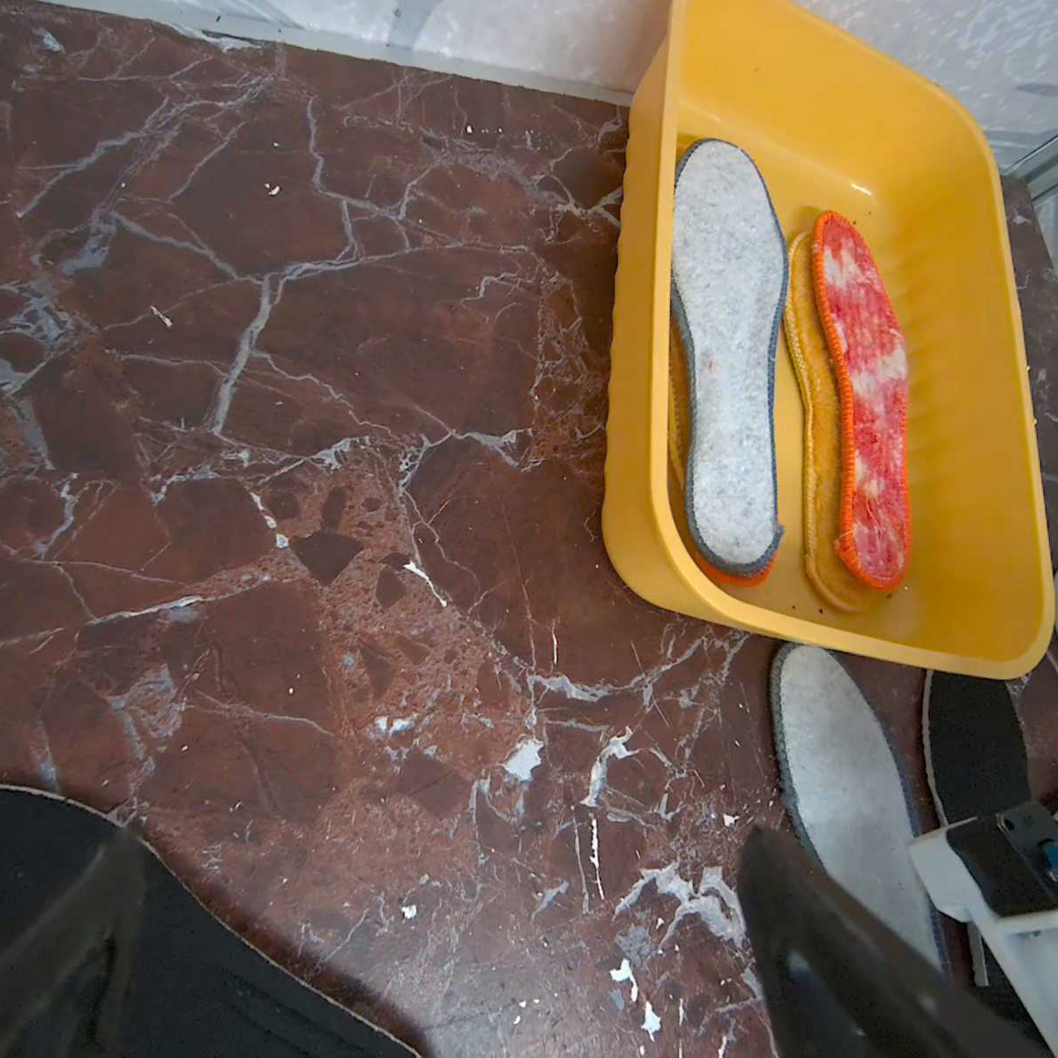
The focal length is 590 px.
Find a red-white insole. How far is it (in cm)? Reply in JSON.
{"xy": [864, 402], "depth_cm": 36.6}
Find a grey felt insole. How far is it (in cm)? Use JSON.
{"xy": [729, 350], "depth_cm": 33.0}
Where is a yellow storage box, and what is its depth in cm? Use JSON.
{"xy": [838, 642], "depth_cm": 26.1}
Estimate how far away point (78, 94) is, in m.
0.284
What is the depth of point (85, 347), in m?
0.261
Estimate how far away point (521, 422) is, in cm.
32.0
